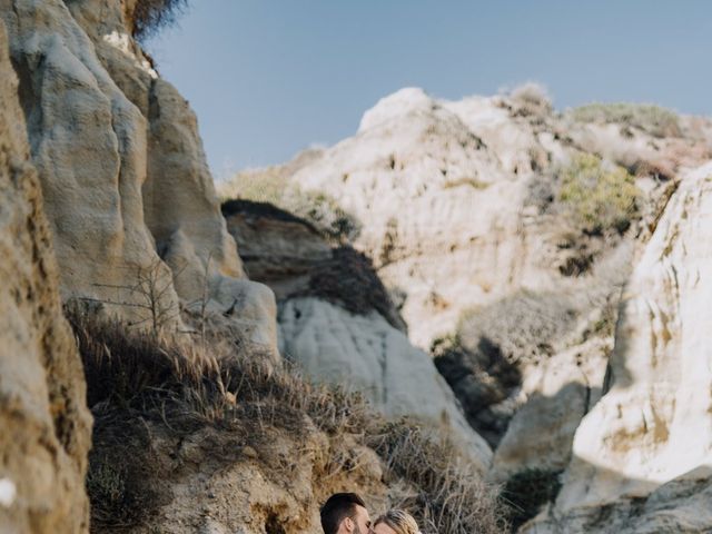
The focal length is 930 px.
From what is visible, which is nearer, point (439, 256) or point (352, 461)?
point (352, 461)

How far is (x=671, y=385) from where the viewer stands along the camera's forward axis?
10477 mm

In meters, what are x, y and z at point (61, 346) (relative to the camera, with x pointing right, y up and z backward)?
(-0.99, -0.27, -3.11)

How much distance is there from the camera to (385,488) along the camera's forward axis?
827 centimetres

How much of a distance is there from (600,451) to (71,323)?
6.17 m

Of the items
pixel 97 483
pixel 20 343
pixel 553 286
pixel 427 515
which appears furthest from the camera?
pixel 553 286

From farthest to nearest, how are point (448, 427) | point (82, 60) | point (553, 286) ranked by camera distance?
point (553, 286), point (448, 427), point (82, 60)

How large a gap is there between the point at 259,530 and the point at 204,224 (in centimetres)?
630

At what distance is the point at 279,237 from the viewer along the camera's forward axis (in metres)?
18.3

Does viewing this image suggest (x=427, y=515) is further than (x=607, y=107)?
No

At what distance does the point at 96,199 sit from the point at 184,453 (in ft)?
11.2

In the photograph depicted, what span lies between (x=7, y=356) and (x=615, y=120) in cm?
3367

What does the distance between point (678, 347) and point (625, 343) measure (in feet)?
1.93

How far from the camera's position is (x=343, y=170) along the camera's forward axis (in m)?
27.4

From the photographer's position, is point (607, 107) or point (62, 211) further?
point (607, 107)

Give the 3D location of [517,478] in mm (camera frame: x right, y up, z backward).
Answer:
(2290, -2998, -13117)

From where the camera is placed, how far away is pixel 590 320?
17.1m

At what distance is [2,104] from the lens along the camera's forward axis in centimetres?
347

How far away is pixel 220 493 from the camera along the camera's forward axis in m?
6.09

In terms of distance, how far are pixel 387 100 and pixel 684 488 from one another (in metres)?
23.6

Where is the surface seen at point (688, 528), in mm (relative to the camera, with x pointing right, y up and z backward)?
(2652, -2092, -7406)

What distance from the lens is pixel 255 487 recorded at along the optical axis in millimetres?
6262

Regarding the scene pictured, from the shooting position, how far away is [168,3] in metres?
14.9
